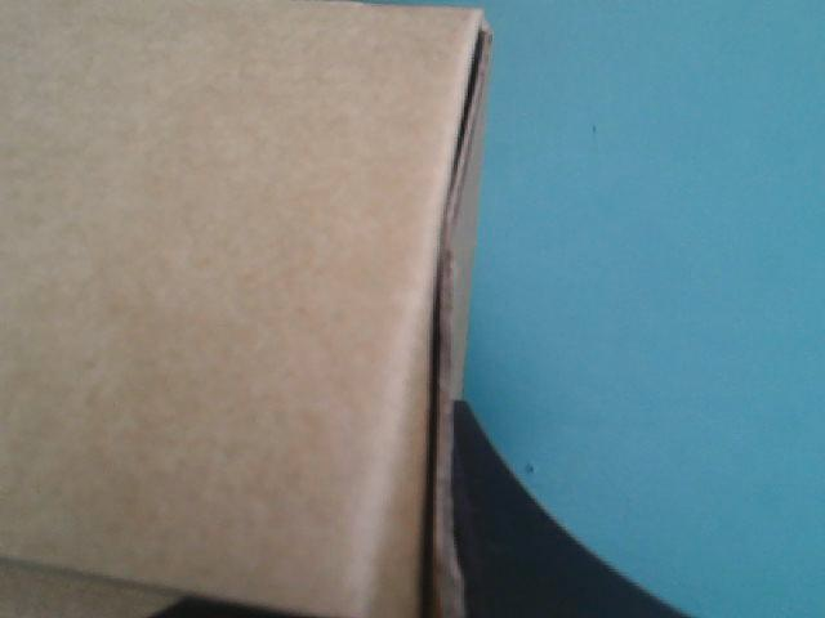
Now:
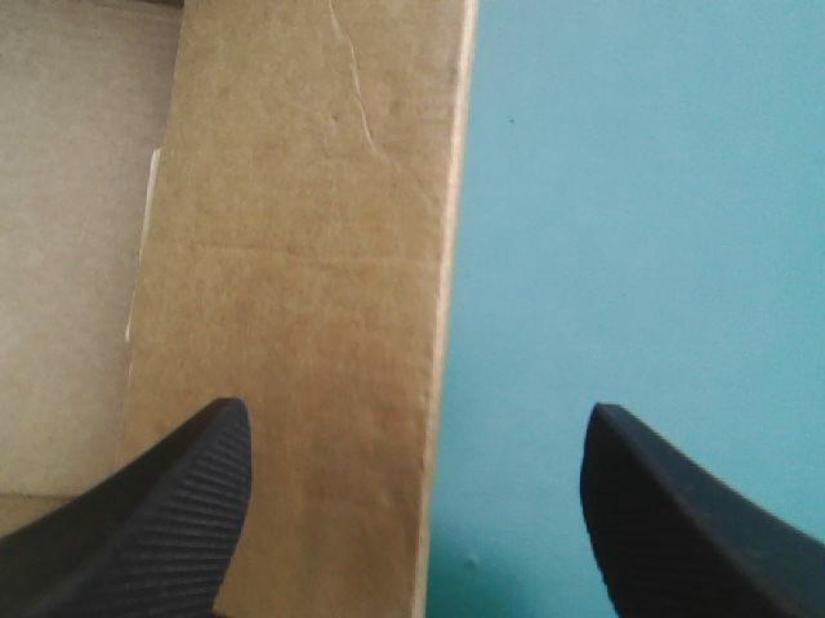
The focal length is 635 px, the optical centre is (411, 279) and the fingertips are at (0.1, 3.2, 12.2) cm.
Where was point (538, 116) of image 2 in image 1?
[617, 124]
